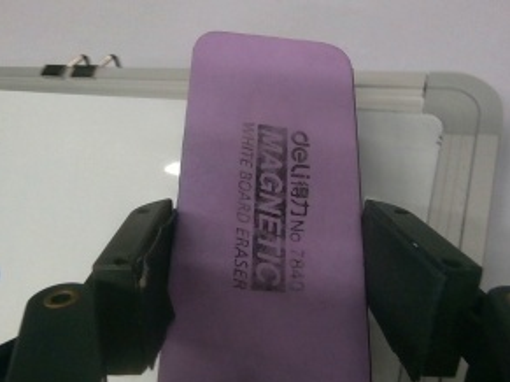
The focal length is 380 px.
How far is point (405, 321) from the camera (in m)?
0.076
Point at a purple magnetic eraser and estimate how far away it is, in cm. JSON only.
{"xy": [263, 356], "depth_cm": 8.5}
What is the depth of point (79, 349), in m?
0.054
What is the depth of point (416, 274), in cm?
7.2
